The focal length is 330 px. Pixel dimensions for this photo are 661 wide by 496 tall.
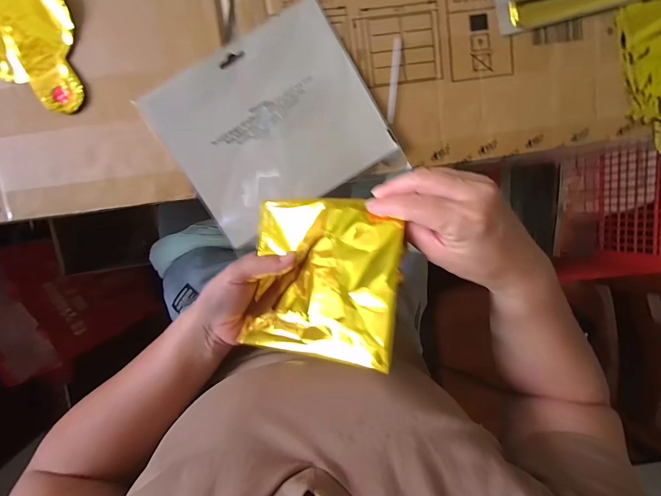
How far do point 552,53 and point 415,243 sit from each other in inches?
10.47

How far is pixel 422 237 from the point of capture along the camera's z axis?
9.84 inches

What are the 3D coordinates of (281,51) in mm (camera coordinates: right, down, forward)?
(-47, -189, 312)

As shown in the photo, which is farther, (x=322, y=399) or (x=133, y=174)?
(x=133, y=174)

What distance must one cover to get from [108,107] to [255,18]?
16.3cm

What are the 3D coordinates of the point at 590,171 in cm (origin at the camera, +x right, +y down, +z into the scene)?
(60.7, -18.0, 76.1)

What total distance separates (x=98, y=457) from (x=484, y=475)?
0.30 meters

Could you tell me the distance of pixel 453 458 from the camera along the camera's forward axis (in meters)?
0.21

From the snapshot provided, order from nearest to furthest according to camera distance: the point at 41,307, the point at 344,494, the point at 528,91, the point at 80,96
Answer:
the point at 344,494
the point at 80,96
the point at 528,91
the point at 41,307

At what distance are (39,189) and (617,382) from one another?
3.849ft

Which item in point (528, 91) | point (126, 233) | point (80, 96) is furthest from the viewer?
point (126, 233)

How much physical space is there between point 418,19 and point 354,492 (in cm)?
39.7

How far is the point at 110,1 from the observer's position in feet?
0.98

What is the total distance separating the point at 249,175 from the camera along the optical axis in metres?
0.32

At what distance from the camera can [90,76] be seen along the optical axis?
30.6cm

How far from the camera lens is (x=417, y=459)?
8.12 inches

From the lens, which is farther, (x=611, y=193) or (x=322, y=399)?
(x=611, y=193)

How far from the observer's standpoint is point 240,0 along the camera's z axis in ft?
1.01

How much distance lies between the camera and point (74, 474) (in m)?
0.27

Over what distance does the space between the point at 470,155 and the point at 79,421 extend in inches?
17.78

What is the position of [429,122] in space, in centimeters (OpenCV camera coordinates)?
(10.2, -12.9, 33.5)

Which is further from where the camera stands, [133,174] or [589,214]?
[589,214]

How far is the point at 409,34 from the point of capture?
1.055 feet
